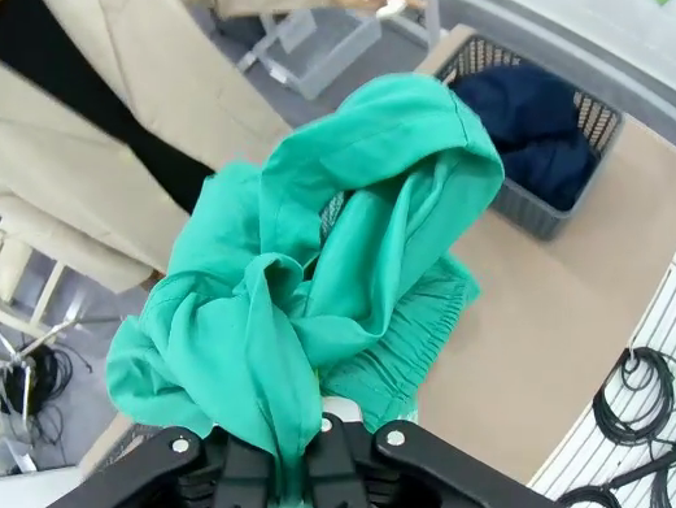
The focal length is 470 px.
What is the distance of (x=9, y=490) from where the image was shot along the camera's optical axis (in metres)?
1.25

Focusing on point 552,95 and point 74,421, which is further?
point 74,421

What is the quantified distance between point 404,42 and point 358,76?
0.913 feet

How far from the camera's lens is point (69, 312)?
195.0 cm

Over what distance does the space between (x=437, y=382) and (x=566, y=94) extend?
0.48 m

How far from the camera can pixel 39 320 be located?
1925 millimetres

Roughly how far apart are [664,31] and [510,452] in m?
1.66

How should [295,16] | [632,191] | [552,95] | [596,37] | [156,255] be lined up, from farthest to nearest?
[295,16] → [596,37] → [156,255] → [632,191] → [552,95]

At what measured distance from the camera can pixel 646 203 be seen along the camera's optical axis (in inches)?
27.24

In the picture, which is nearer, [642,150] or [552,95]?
[552,95]

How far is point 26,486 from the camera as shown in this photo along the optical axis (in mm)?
1324

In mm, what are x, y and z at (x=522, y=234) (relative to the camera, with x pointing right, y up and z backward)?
(301, 31, -732)

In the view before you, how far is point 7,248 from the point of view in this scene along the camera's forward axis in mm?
1677

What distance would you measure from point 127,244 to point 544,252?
71.4cm

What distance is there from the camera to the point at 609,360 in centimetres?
63.7

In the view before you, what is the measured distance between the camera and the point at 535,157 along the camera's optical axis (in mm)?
613

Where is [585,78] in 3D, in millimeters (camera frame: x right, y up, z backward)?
(1067, 737, -1731)

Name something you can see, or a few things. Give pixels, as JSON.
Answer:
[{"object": "green garment", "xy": [327, 278]}]
